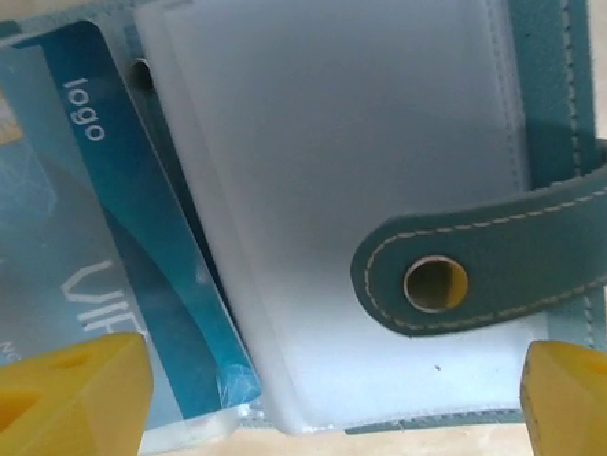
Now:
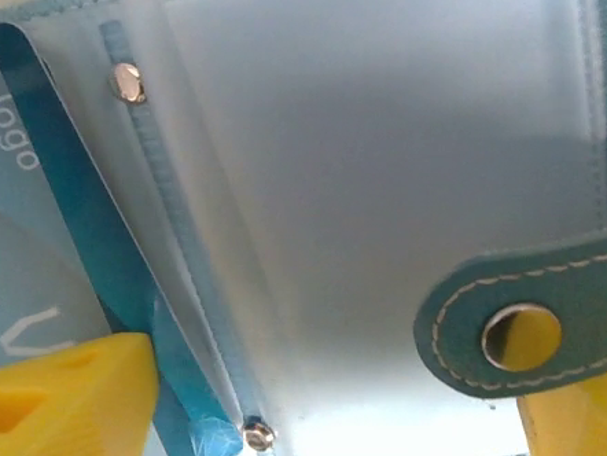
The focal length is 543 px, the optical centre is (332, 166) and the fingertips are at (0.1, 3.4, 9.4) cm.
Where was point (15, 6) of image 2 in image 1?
[58, 12]
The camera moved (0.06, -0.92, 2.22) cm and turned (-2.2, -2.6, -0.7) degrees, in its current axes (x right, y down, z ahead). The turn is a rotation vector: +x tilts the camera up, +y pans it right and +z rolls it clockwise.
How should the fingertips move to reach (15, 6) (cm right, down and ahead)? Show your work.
Same point in image 1: (58, 12)
Lens distortion: small
Corrected for the turn = (58, 12) rotated by (2.2, 2.6, 0.7) degrees = (87, -10)
Disparity in x = 87 - 15 = 72 px
Pixels from centre = 87 - 332 = -245 px
Depth = (focal length · move right - pixels from centre · move ahead) / disparity = (543 · 0.06 - (-245) · 2.22) / 72 = (32.58 - (-543.9)) / 72 = 576.48 / 72 = 8.0 cm
Right of the camera = (x - centre x) · depth / focal length = (15 - 332) · 8.0 / 543 = -4.7 cm
Down from the camera = (y - centre y) · depth / focal length = (6 - 166) · 8.0 / 543 = -2.4 cm
Offset = (right, down, depth) - fingertips = (-4.7, -2.4, 8.0) - (0.1, 3.4, 9.4) = (-4.8, -5.8, -1.4) cm
Is that point where the fingertips would close? no
